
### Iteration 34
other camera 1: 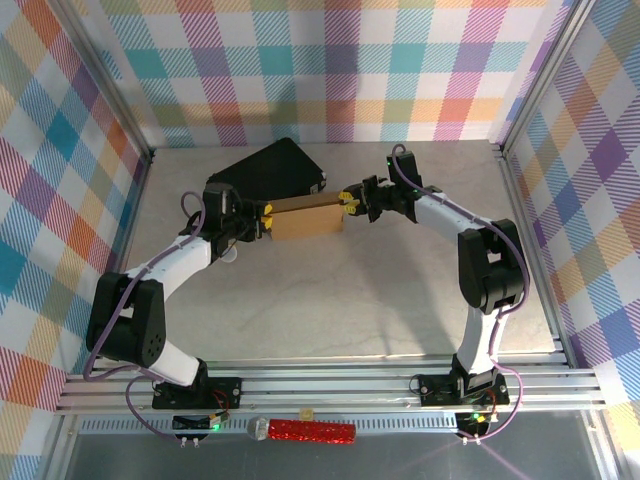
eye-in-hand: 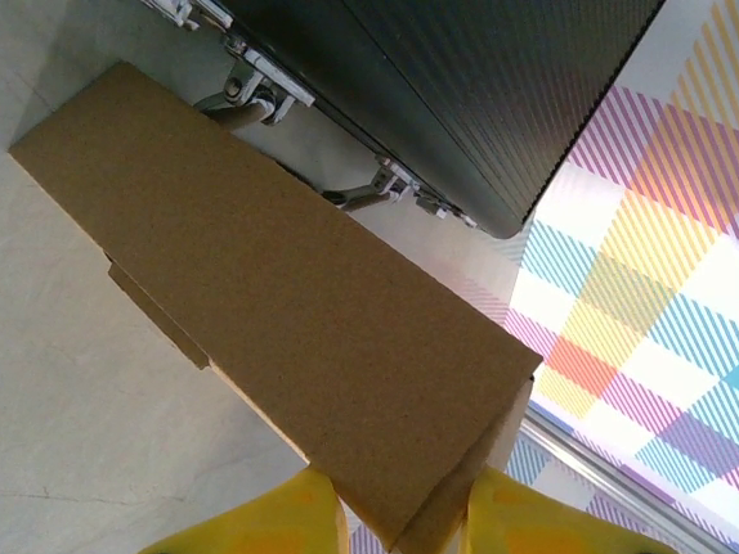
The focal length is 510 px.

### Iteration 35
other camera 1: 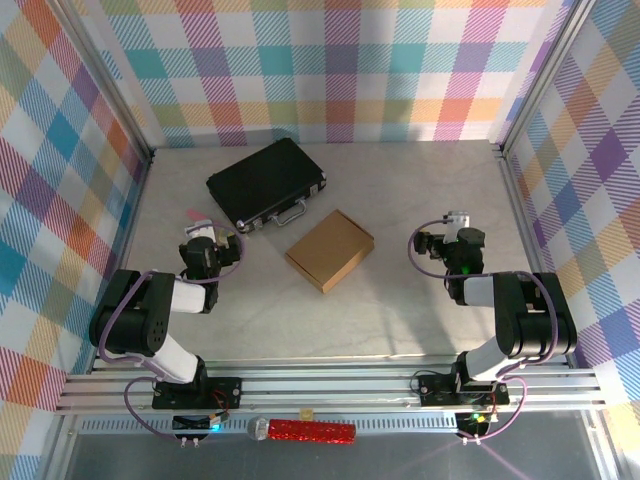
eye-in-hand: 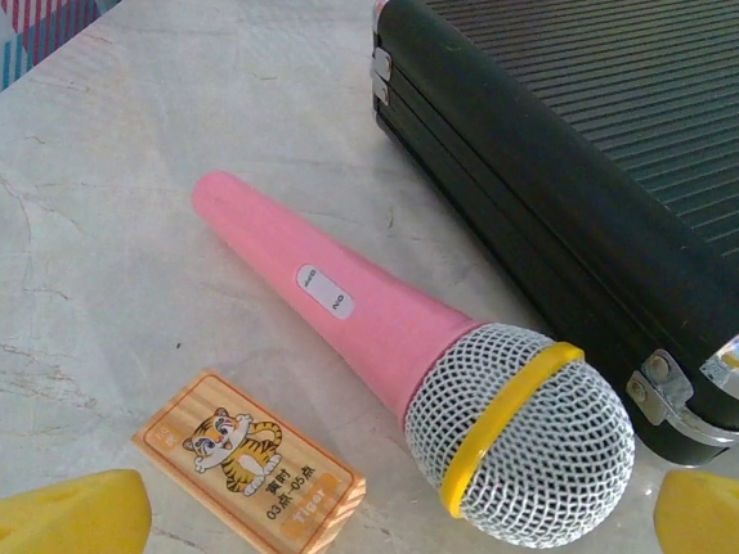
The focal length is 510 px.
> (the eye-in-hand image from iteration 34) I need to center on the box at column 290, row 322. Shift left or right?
The box at column 290, row 322? left.
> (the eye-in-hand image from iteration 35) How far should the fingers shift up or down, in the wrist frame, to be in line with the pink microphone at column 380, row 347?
The pink microphone at column 380, row 347 is 0.3 cm up.
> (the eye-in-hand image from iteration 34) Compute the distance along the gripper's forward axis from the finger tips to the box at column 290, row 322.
2.2 cm forward.
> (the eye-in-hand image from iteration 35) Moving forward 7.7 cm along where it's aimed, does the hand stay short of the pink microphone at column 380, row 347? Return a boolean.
False
